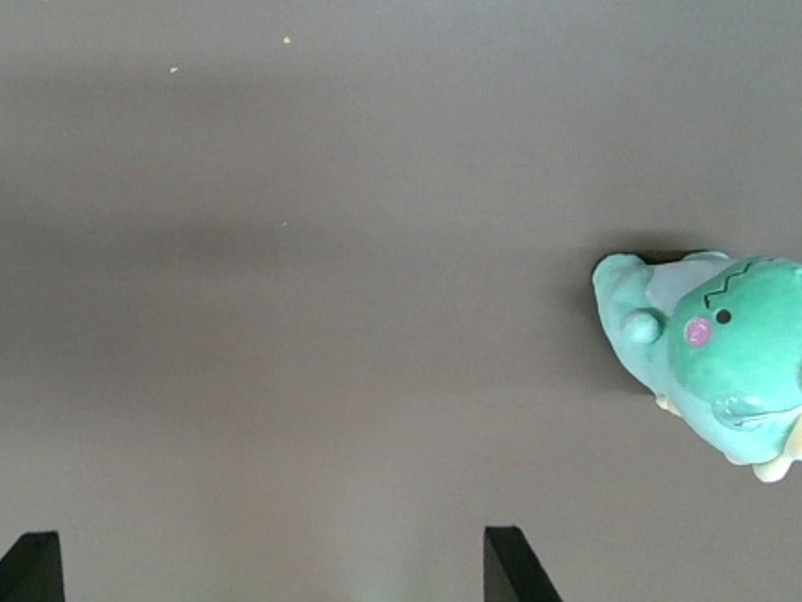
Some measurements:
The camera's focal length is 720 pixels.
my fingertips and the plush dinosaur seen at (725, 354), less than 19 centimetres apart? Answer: no
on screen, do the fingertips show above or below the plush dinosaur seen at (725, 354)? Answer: below
